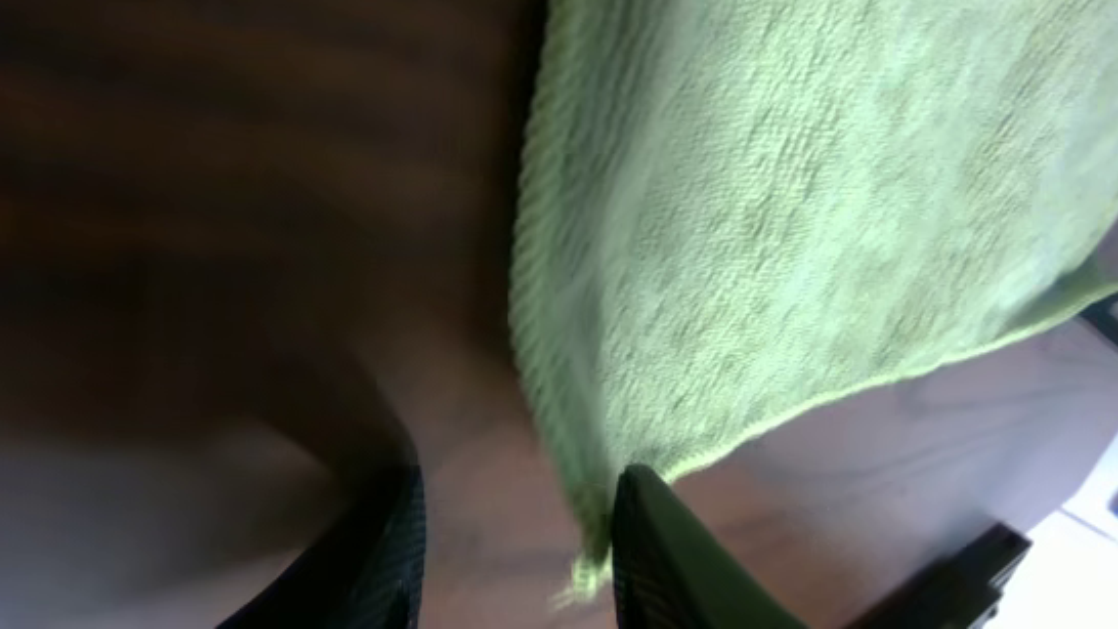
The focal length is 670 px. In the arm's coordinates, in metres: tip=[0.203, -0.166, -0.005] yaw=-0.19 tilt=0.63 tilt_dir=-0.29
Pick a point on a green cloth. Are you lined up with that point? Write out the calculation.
Green cloth: at (846, 128)
Where the gripper would land if lowered vertically: (472, 459)
Gap right in the picture ≈ 0.078 m
Gap up in the picture ≈ 0.039 m
Picture right, in the arm's axes = (cos(yaw), sin(yaw)) = (cos(-0.19), sin(-0.19)) = (0.982, -0.189)
Picture up, in the arm's axes = (-sin(yaw), cos(yaw)) = (0.189, 0.982)
Move = gap right × picture right + gap up × picture up = 0.078 × (0.982, -0.189) + 0.039 × (0.189, 0.982) = (0.084, 0.024) m
New position = tip + move = (0.203, -0.166) + (0.084, 0.024) = (0.287, -0.142) m
Length of the move = √(0.084² + 0.024²) = 0.087 m
Lined up (within 0.02 m)? 0.087 ≥ 0.02, so no
